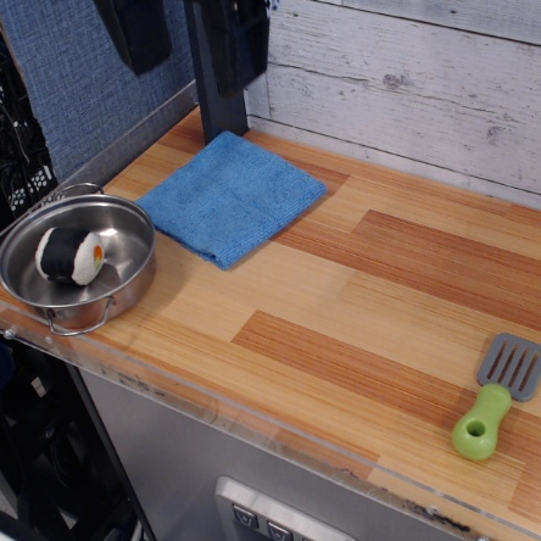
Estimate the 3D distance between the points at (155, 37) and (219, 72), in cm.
5.7
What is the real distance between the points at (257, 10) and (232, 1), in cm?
1.0
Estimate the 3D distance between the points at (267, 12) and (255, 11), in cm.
0.5
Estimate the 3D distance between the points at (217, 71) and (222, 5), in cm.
3.3
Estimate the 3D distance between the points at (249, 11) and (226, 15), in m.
0.010
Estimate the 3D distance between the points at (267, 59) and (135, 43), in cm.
6.4
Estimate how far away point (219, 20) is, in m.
0.293
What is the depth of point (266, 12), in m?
0.293
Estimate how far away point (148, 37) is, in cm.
34.4
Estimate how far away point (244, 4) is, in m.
0.294
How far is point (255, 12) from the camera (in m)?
0.294
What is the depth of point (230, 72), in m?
0.310
